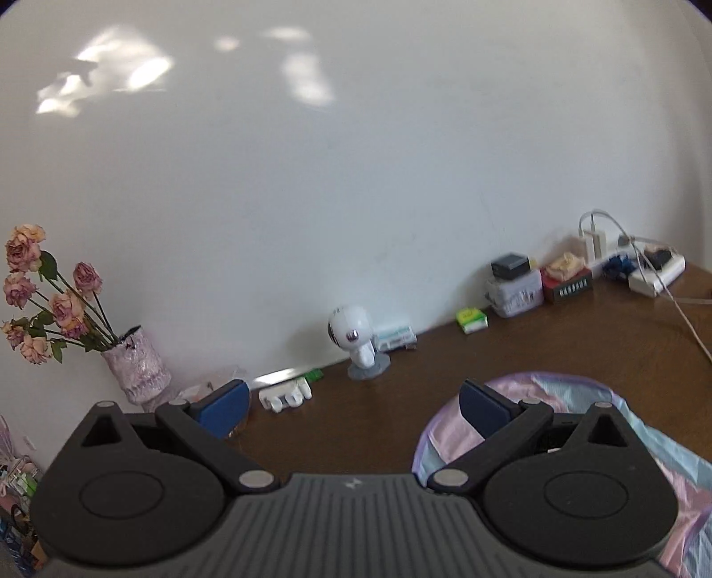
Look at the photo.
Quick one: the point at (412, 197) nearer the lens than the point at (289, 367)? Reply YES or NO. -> YES
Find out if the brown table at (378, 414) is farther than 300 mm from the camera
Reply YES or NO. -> YES
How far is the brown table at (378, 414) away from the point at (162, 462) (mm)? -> 469
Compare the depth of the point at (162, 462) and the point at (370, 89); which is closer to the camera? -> point at (162, 462)
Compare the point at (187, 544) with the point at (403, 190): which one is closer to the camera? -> point at (187, 544)
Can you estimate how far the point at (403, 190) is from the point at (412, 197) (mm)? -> 20
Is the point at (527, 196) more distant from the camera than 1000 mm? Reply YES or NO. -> NO
